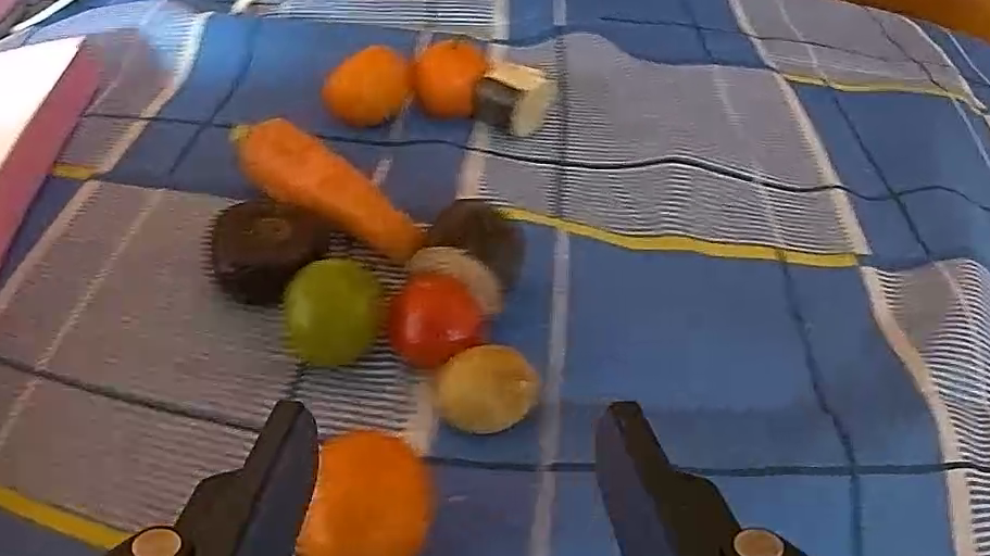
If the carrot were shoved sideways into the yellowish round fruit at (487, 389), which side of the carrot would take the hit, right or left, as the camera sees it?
right
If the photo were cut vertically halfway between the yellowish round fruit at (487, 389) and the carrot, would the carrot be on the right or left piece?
left
